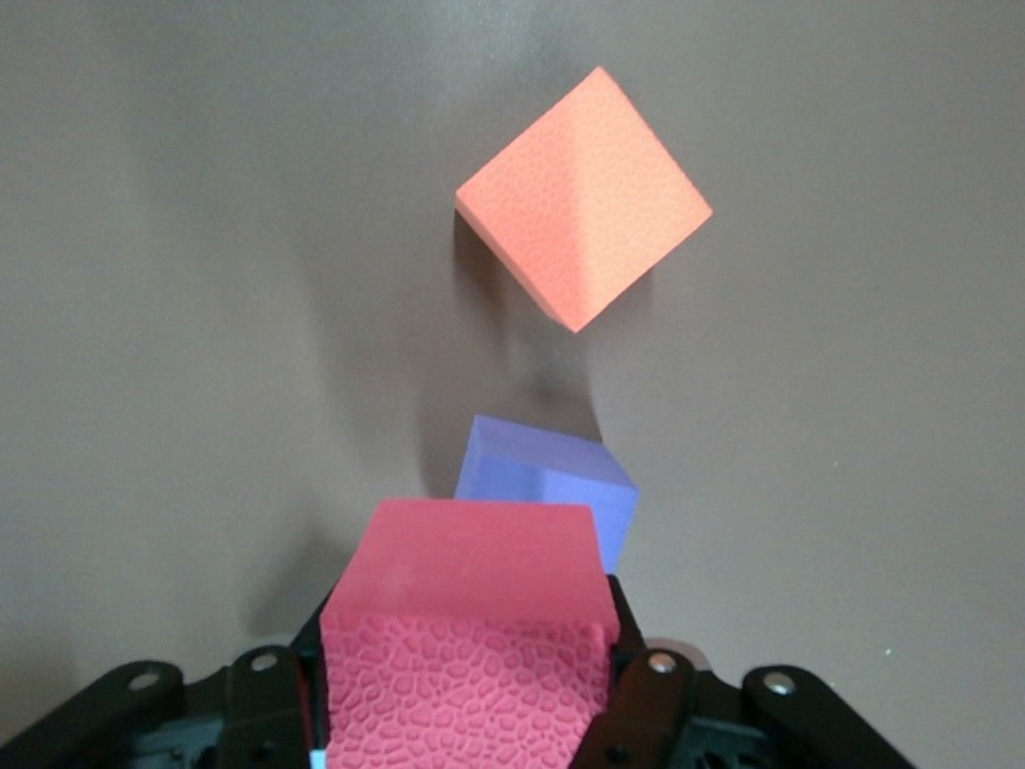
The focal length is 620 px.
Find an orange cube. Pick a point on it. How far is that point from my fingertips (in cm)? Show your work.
Where the fingertips would meet: at (478, 626), depth ≈ 16.4 cm
Orange cube: at (585, 201), depth ≈ 19.7 cm
Forward = object depth - fingertip depth = 19.7 - 16.4 = 3.3 cm
Right of the fingertips ≈ 3.2 cm
Down from the fingertips ≈ -12.3 cm
Total distance = √(forward² + right² + down²) = √(3.3² + 3.2² + (-12.3)²) = 13.1 cm
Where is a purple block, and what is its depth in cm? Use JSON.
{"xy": [518, 463], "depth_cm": 21.6}
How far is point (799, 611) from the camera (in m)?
0.308
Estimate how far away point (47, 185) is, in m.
0.238
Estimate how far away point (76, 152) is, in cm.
23.6
